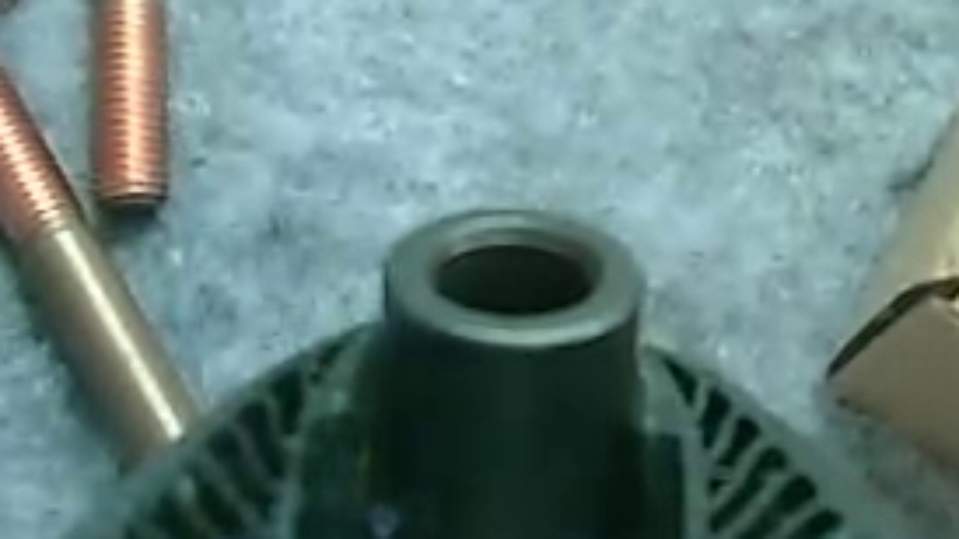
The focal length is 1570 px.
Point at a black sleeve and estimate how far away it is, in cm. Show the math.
Pixel: (505, 474)
Opposite edges: (372, 469), (645, 469)
Span in the image = 645 - 372 = 273 px
True span ≈ 2.0 cm
Depth = focal length · true span / span in the image = 1570 · 2.0 / 273 = 11.5 cm
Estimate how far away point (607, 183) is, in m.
0.213
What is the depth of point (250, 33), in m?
0.217
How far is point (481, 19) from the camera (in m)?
0.221
